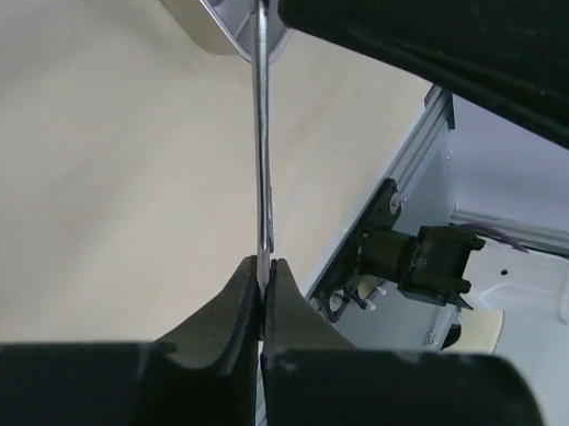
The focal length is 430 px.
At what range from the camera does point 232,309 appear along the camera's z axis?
0.095m

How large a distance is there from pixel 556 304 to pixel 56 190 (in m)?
0.403

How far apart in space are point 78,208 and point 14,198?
1.38 inches

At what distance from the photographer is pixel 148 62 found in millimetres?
270

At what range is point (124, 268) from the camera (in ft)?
0.938

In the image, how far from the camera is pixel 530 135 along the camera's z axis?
0.654 metres

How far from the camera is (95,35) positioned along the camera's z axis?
241 millimetres

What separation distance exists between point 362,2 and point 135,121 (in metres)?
0.224

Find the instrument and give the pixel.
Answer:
(261, 124)

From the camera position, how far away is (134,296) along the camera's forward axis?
29.6 centimetres

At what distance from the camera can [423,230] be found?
48.1 centimetres

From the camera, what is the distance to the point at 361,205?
527 millimetres

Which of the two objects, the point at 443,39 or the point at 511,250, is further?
the point at 511,250

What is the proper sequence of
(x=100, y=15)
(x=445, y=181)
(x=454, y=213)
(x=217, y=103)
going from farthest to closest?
(x=454, y=213)
(x=445, y=181)
(x=217, y=103)
(x=100, y=15)

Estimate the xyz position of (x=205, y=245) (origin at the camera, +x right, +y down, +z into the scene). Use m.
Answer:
(-0.062, 0.026, 0.339)

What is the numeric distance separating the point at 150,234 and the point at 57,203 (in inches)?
2.69

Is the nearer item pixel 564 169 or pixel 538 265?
pixel 538 265

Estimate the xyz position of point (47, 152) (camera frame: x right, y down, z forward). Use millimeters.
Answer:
(-129, -33, 234)
